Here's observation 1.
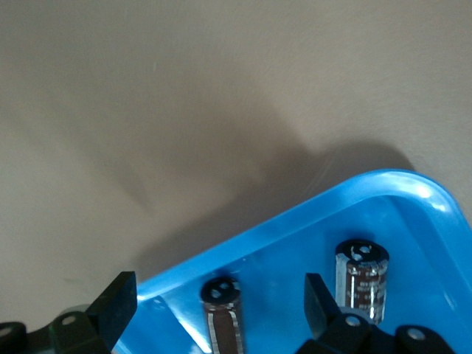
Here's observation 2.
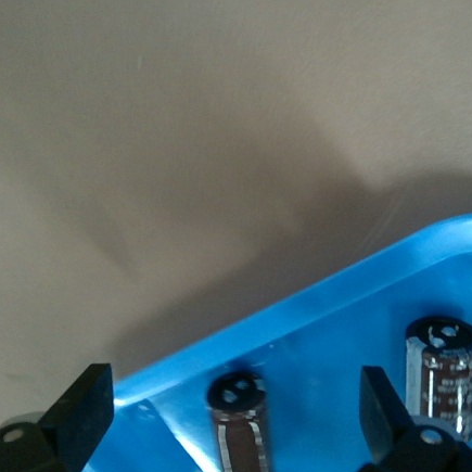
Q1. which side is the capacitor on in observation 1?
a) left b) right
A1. b) right

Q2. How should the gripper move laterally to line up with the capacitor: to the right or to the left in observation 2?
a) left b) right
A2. b) right

